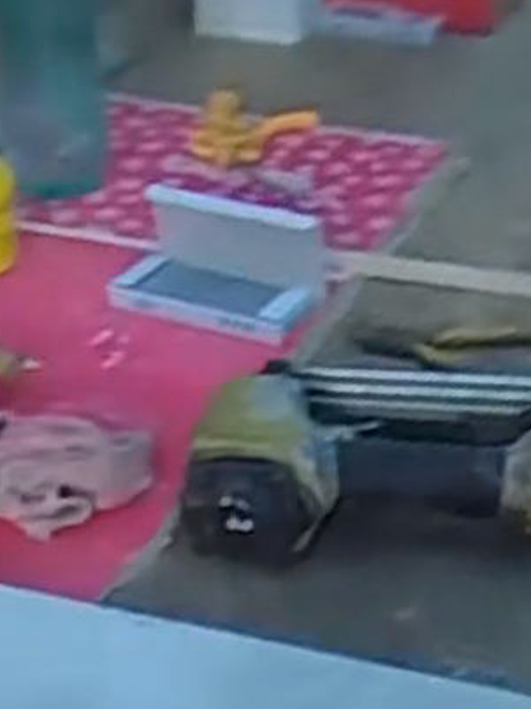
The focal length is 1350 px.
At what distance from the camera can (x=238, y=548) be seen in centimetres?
62.8

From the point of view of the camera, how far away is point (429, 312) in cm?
86.5

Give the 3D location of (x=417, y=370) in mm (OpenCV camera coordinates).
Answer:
(87, 9, 773)

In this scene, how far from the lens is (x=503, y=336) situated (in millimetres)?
839

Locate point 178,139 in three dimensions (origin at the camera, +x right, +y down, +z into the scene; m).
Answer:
(-0.069, -0.174, 1.153)

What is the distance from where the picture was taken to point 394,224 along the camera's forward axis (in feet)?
3.287

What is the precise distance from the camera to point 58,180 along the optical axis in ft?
3.611

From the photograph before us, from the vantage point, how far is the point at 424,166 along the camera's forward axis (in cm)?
109.9

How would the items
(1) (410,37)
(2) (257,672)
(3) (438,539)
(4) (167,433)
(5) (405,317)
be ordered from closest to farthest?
(2) (257,672)
(3) (438,539)
(4) (167,433)
(5) (405,317)
(1) (410,37)

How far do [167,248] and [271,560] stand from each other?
34.0 cm

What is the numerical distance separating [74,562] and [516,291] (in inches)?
14.63

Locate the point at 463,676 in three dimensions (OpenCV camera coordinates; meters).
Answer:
(0.084, 0.137, 0.565)

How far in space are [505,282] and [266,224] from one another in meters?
0.163

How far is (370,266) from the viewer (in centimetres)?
92.8

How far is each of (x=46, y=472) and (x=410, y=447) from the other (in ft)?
0.596

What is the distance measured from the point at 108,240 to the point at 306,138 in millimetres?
218

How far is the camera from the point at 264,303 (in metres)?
0.867

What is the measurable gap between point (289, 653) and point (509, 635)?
0.101 meters

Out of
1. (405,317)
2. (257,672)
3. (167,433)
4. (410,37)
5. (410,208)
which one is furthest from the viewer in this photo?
(410,37)

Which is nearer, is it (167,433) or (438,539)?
(438,539)

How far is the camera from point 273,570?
2.069ft

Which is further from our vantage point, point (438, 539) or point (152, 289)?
point (152, 289)
